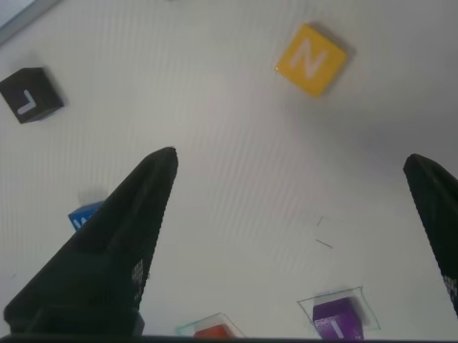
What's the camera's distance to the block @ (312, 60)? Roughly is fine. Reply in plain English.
The block @ (312, 60) appears at a camera distance of 7 in.
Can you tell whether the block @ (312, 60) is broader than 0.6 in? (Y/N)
Y.
